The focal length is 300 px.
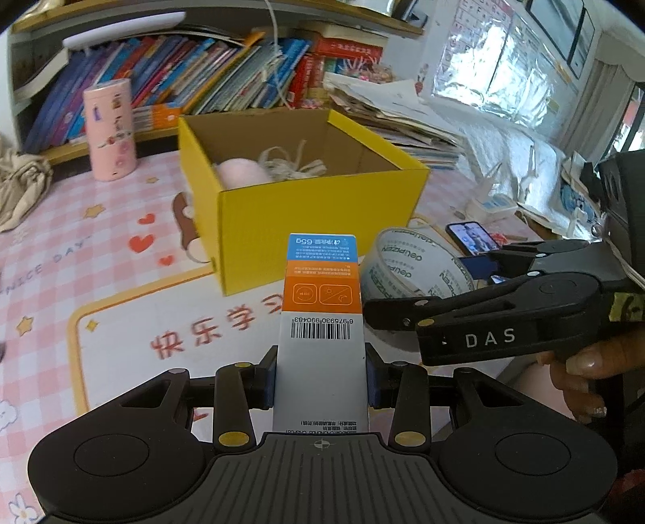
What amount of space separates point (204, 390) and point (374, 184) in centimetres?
25.4

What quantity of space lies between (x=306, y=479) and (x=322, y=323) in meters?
0.089

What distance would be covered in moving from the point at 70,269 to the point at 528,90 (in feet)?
7.995

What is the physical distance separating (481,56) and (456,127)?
1.917ft

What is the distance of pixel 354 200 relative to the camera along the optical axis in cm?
28.8

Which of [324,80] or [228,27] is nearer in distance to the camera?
[228,27]

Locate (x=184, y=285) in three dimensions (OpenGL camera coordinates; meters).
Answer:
(-0.143, -0.007, -0.285)

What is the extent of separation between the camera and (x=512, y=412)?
61mm

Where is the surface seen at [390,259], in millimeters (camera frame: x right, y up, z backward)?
(52, 15, -234)

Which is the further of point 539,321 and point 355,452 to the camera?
point 539,321

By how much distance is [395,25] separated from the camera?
0.521 metres

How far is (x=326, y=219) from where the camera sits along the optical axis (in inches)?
11.24

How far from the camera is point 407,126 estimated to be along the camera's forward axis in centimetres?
53.9

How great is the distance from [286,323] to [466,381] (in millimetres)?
80

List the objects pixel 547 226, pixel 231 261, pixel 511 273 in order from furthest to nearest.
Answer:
pixel 547 226
pixel 231 261
pixel 511 273

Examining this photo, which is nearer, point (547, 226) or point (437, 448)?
point (437, 448)

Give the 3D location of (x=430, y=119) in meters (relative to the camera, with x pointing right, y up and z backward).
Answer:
(0.242, 0.359, -0.583)

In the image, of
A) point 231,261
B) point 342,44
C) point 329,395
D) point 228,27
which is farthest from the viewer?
point 342,44

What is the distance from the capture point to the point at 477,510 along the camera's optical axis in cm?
3.6

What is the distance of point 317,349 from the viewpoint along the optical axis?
0.417ft

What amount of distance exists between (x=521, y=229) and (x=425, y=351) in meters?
0.595

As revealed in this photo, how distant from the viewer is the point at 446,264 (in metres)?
0.221

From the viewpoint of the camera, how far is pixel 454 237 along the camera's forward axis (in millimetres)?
443
